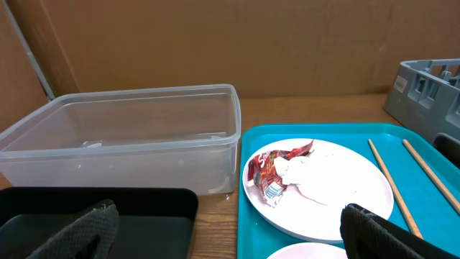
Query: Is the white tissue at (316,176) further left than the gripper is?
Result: Nope.
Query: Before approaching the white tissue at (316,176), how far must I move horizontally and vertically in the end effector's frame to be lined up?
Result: 12.5 centimetres right and 13.6 centimetres down.
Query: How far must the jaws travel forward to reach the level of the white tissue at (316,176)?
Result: 20.3 centimetres.
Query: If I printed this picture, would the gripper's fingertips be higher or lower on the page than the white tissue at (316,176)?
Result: Lower.
